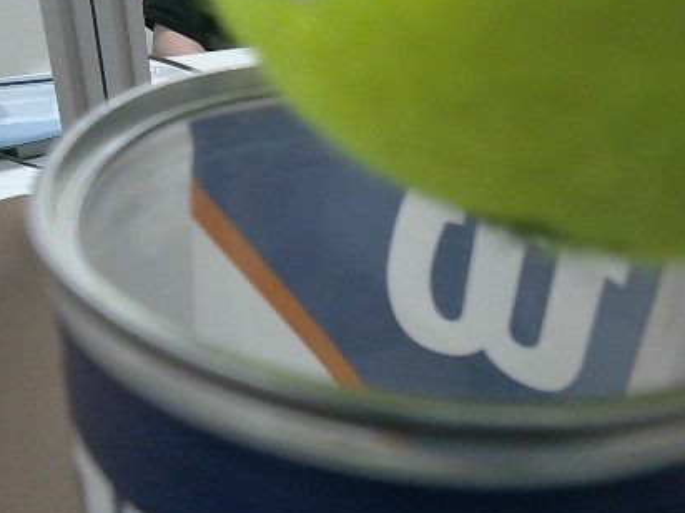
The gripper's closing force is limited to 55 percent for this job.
Question: What's the as-the-crow-flies distance from the ball at pixel [534, 4] to the point at [672, 55] in metres?
Answer: 0.017

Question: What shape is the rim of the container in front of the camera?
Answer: The rim is round.

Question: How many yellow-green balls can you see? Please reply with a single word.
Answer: One

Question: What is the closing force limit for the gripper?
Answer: The closing force limit is 55 percent.

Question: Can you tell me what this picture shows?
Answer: A bright yellow-green ball appears close up above a round container with a metal rim and a dark blue label.

Question: quick check: the ball at pixel [534, 4] or the point at [684, 208] closer to cam?
Answer: ball at pixel [534, 4]

